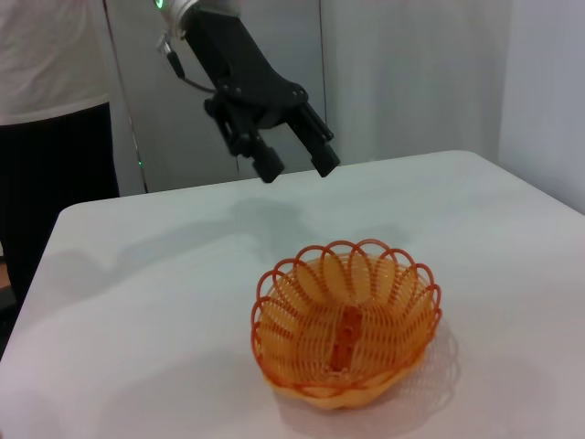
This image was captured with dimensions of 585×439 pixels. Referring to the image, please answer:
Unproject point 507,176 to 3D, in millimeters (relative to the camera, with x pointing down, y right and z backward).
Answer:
(-63, 294, -784)

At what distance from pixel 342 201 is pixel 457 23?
61.9 cm

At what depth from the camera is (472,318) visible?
48.8cm

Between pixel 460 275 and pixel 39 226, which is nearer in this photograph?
pixel 460 275

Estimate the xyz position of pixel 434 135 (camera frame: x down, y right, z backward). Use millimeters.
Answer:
(-201, 321, -1311)

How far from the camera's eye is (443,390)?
1.346ft

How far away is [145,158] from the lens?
6.610ft

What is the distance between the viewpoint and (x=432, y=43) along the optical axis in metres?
1.238

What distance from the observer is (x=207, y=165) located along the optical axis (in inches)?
80.63

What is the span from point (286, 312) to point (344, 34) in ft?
4.674

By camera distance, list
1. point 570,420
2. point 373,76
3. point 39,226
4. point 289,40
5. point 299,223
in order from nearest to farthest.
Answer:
point 570,420 → point 299,223 → point 39,226 → point 373,76 → point 289,40

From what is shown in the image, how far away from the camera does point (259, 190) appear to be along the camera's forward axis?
77.3 cm

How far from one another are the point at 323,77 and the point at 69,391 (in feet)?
5.585

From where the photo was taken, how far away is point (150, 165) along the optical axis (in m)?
2.027

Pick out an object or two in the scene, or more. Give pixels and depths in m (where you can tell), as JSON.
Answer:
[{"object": "basket", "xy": [345, 322], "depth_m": 0.470}, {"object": "white shirt", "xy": [55, 55]}]

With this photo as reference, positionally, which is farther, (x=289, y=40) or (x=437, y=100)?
(x=289, y=40)

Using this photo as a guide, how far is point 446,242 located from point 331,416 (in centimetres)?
28.7

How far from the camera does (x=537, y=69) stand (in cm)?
73.2
